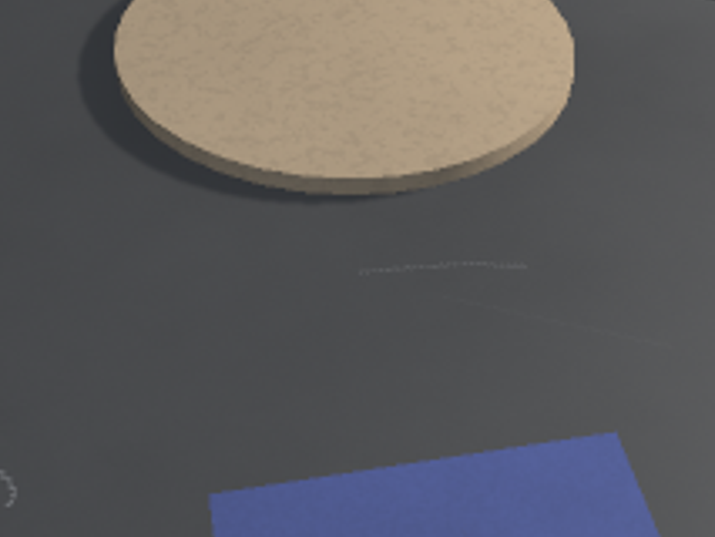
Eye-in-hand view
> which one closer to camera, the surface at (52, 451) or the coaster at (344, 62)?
the surface at (52, 451)
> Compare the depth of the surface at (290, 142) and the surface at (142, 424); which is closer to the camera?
the surface at (142, 424)
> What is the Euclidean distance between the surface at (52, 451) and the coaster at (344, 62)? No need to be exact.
114 mm
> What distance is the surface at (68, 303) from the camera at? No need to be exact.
244 mm
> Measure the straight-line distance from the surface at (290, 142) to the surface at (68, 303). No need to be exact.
56 mm
